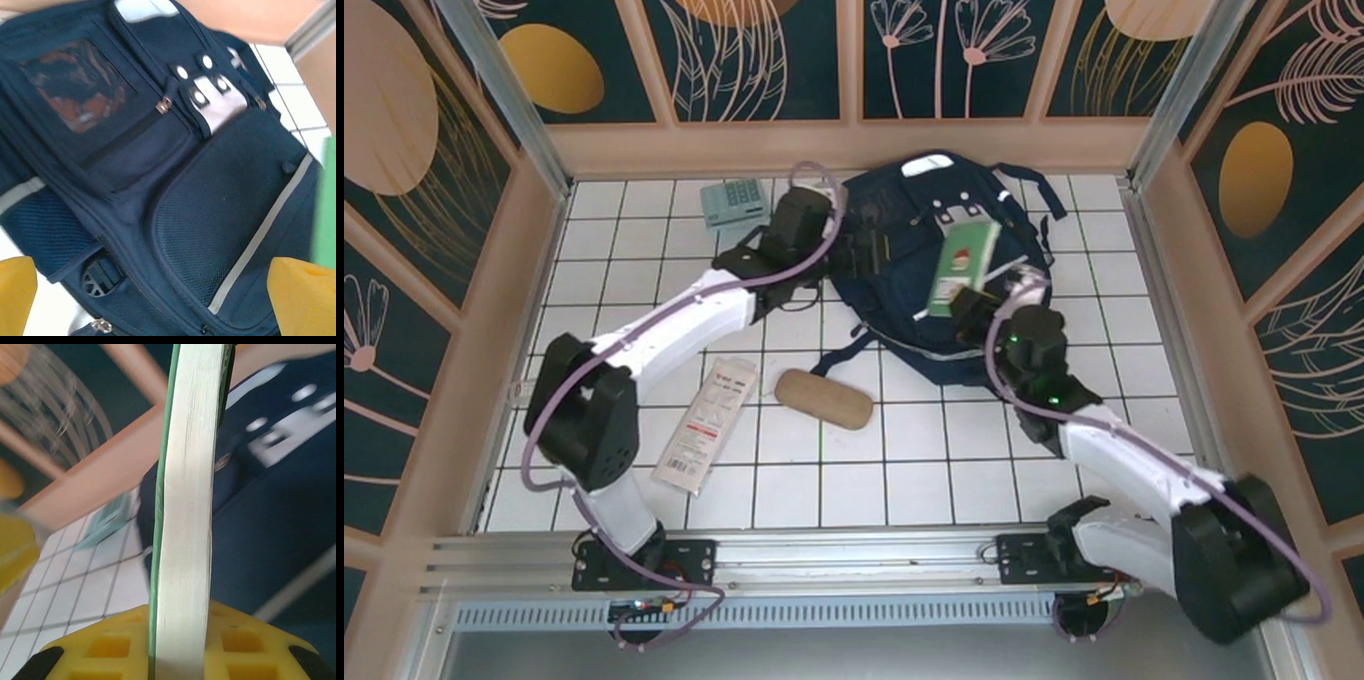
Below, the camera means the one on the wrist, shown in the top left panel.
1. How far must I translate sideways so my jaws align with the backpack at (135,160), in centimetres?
1.3 centimetres to the left
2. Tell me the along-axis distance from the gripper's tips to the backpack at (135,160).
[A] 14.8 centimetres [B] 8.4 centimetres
[A] 14.8 centimetres
